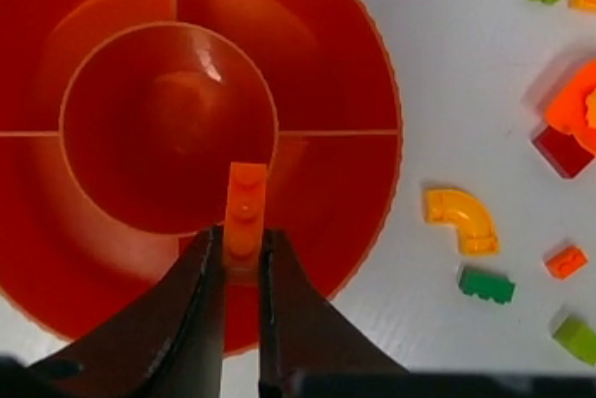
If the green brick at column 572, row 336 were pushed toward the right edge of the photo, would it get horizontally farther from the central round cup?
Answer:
yes
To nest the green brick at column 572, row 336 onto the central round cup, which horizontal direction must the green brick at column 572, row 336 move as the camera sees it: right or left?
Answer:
left
